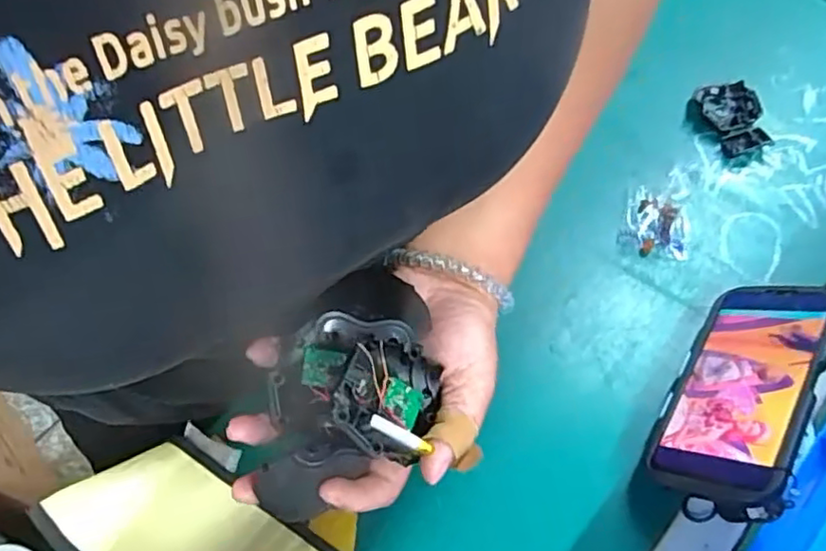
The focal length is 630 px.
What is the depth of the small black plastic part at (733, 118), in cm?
58.2
